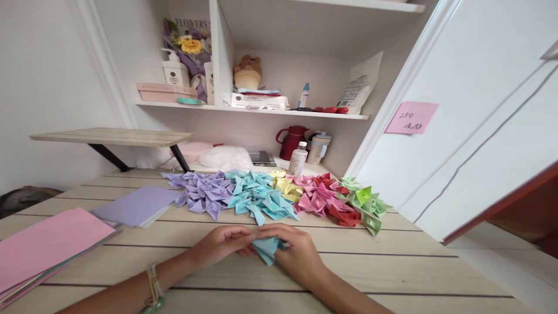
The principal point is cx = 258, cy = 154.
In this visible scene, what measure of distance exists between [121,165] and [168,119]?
1.544ft

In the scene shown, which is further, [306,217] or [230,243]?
[306,217]

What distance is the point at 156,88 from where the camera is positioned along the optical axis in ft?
1.537

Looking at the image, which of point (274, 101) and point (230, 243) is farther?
point (274, 101)

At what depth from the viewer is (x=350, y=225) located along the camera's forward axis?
0.336 metres

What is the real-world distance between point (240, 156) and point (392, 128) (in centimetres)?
62.1

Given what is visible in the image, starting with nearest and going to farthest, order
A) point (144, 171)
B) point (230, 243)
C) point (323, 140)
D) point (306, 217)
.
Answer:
point (230, 243) < point (306, 217) < point (144, 171) < point (323, 140)

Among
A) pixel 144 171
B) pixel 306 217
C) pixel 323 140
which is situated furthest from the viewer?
pixel 323 140

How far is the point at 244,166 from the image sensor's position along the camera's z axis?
2.132 ft

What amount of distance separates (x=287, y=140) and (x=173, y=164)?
598 mm

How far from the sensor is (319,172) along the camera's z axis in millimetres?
710

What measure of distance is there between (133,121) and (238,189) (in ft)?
1.594

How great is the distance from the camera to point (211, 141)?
0.929 metres

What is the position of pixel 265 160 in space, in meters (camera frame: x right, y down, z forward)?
(0.038, 0.045, 0.802)

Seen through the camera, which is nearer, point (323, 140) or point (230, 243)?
point (230, 243)

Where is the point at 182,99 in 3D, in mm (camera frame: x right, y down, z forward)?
(-260, -245, 466)

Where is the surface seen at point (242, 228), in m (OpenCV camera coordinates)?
(-0.033, 0.195, 0.274)

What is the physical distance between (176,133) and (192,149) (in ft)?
0.898

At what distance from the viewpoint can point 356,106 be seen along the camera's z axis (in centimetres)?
51.5

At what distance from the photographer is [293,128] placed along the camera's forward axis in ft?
2.543

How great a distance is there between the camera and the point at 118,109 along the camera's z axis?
1.500 feet

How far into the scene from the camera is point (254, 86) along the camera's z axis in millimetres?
652

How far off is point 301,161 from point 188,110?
0.773 m
